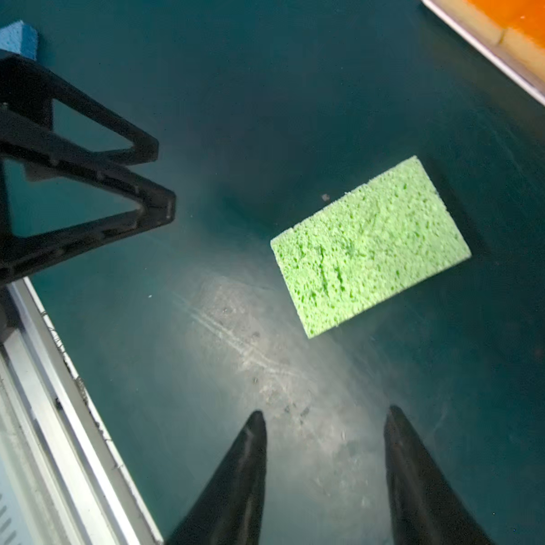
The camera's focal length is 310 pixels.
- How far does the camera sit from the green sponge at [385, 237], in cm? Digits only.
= 20.2
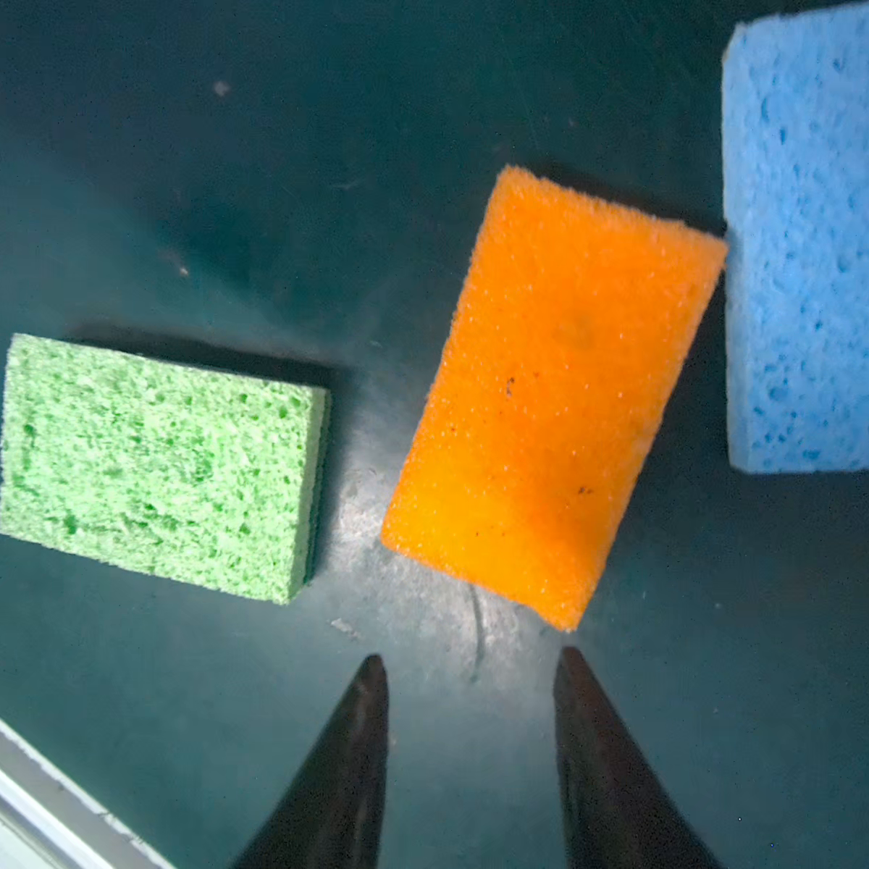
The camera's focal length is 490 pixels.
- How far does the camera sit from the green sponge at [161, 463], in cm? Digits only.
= 16.7
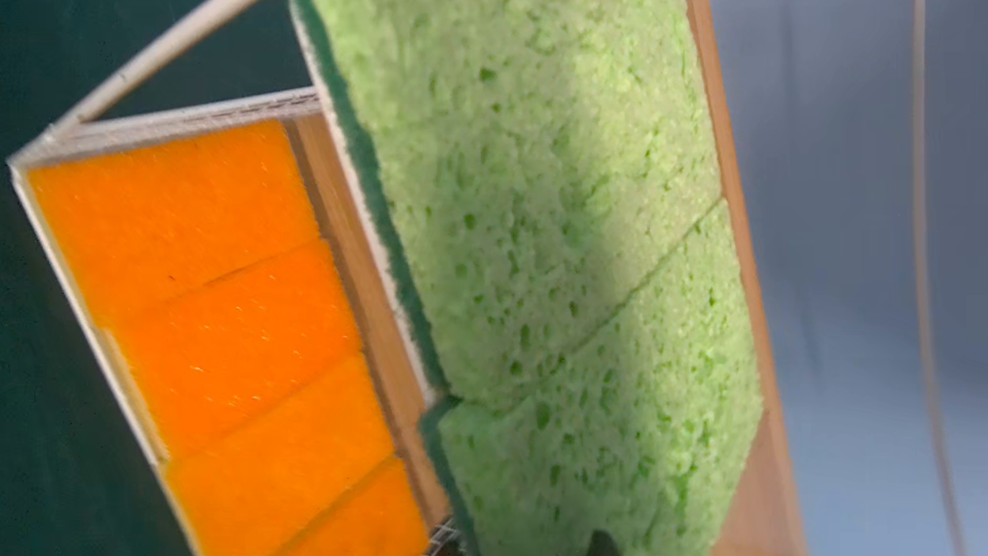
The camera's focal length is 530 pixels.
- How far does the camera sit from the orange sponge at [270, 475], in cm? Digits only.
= 28.7
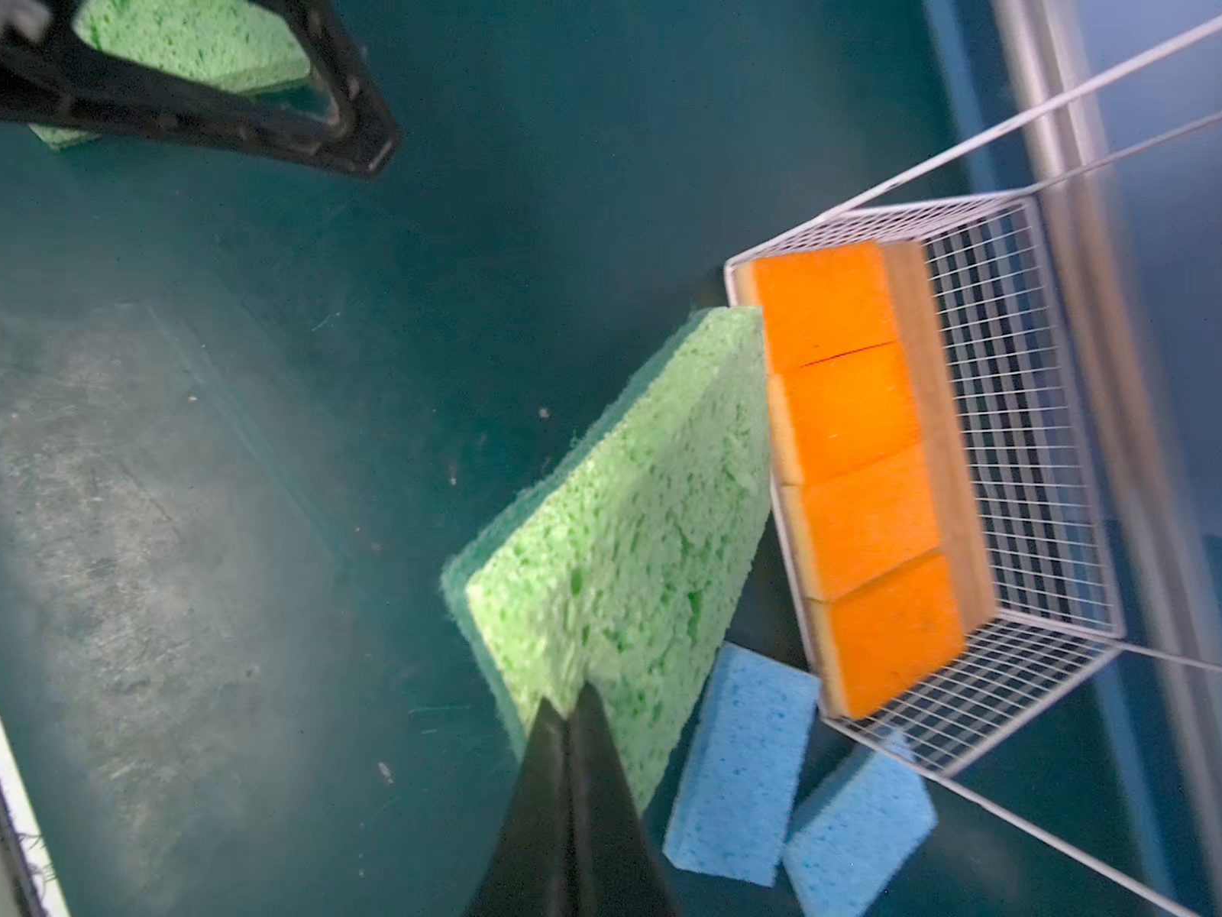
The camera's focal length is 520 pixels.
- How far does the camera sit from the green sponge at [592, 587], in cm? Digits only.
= 9.6
